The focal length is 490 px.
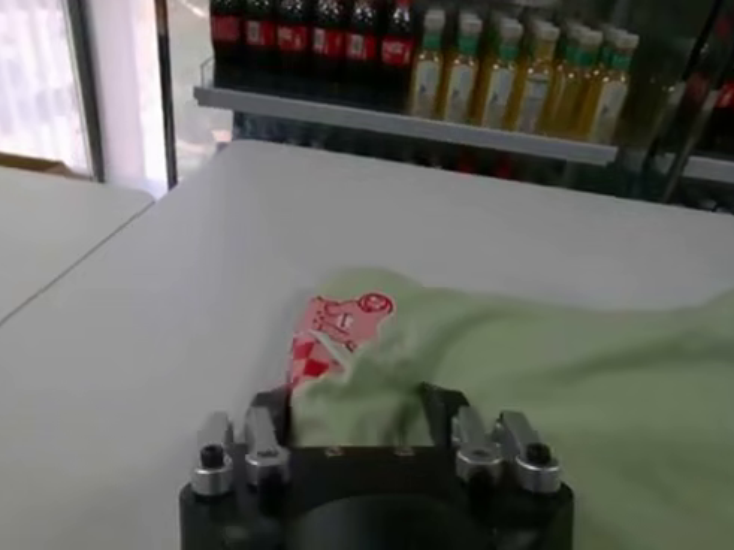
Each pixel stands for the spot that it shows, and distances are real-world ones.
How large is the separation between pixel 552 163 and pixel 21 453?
1.277 m

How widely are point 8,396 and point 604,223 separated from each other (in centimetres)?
48.7

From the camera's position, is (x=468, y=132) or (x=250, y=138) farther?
(x=250, y=138)

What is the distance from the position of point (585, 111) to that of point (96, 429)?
1.066 m

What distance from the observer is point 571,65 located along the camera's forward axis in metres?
0.996

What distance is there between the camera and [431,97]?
3.385ft

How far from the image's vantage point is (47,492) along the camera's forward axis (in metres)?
0.181

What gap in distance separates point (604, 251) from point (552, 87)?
701 mm

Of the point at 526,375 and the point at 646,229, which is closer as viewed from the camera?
the point at 526,375

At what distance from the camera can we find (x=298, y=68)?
102.6 centimetres

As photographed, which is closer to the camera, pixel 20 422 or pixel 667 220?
pixel 20 422

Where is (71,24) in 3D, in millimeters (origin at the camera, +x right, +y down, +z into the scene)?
(-996, -842, 1587)

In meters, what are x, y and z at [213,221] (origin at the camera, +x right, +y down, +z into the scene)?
(-0.126, -0.043, 0.394)

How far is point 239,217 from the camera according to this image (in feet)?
1.331

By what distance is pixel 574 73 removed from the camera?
3.275 ft

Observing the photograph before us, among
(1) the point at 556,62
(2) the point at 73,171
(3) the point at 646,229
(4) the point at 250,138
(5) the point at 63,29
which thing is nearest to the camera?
(3) the point at 646,229

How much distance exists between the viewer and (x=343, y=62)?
1017 mm

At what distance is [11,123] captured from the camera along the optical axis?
71.08 inches

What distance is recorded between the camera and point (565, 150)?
3.401 feet

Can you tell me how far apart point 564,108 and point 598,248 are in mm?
698

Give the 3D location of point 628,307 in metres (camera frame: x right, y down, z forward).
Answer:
(0.187, 0.023, 0.368)

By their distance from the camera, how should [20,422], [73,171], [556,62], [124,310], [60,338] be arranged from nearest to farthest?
[20,422]
[60,338]
[124,310]
[556,62]
[73,171]

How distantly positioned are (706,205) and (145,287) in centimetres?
130.1
